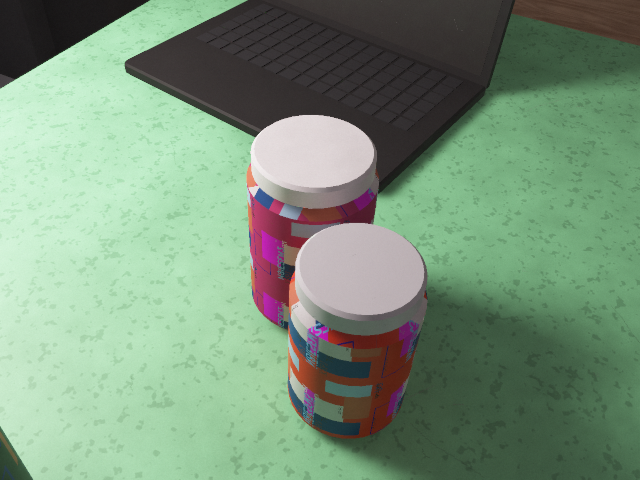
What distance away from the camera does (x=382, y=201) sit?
1.722ft

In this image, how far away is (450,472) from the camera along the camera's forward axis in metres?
0.362

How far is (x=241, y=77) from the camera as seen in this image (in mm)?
629

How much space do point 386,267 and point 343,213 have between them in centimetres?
5.0

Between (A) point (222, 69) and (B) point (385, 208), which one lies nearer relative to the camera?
(B) point (385, 208)

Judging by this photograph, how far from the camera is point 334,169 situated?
35.0 centimetres

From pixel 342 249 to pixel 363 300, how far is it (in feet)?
0.113

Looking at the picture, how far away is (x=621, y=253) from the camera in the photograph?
0.494 m

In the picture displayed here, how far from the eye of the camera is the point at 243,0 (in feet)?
2.552

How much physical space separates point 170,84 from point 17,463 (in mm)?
429

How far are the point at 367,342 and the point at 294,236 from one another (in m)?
0.082

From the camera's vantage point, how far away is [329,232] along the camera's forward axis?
13.08 inches

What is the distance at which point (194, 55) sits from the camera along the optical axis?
0.656 metres

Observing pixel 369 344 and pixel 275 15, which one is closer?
pixel 369 344

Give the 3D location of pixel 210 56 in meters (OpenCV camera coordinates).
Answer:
(-0.113, -0.189, 0.656)

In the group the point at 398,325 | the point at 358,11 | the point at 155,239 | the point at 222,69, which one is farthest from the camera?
the point at 358,11

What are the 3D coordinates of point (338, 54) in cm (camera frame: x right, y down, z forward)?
(1.9, -19.5, 66.8)
